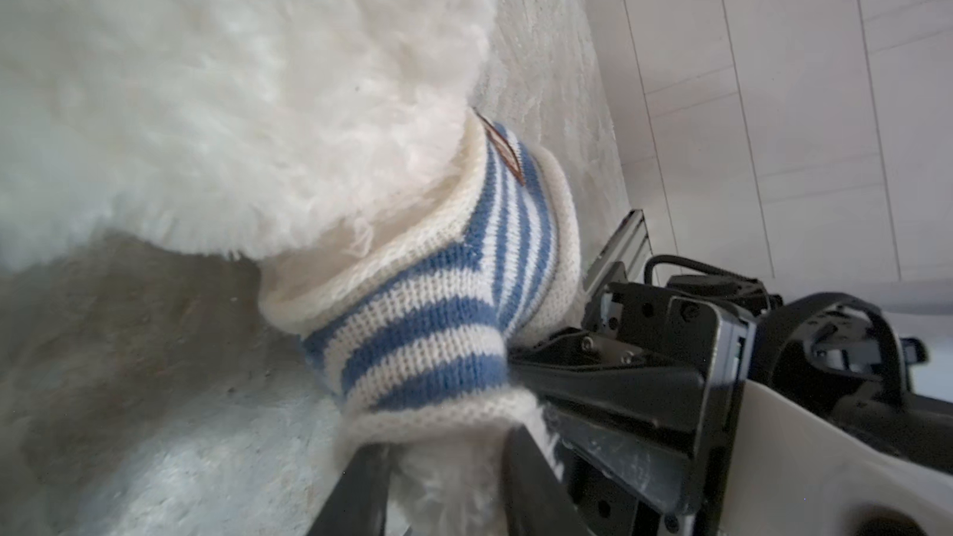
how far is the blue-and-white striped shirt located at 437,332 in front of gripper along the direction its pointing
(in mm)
Roughly 10mm.
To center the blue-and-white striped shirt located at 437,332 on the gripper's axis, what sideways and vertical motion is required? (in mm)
1mm left / 24mm up.
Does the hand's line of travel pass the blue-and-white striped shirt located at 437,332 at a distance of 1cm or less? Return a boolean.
False
